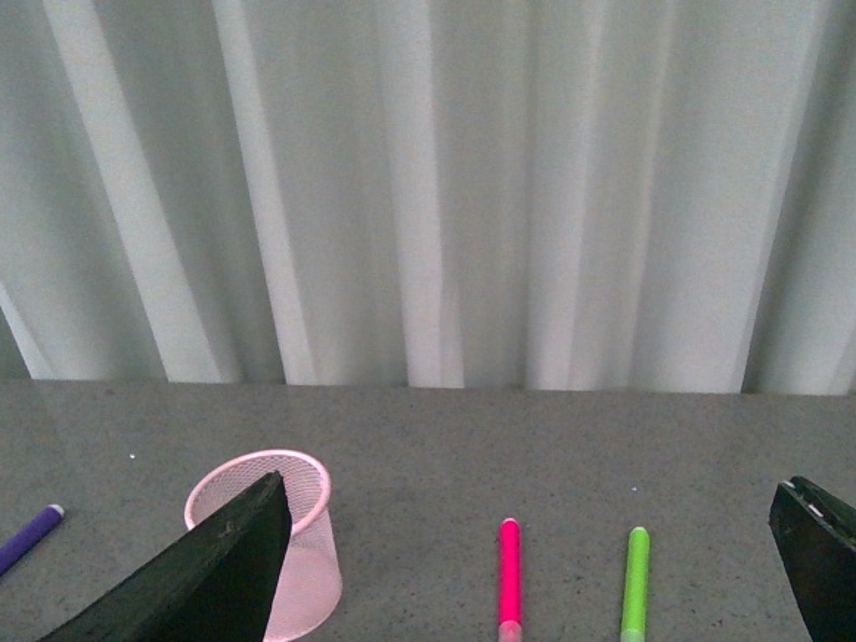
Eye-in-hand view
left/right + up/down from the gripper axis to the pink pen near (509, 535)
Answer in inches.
It's 0.8 in to the right and 10.9 in down.

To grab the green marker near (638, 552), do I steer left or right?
From what I can see, right.

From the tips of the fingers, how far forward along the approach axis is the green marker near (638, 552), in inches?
Roughly 9.2 in.

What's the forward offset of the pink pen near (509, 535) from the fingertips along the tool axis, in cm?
Looks like 25.3 cm.

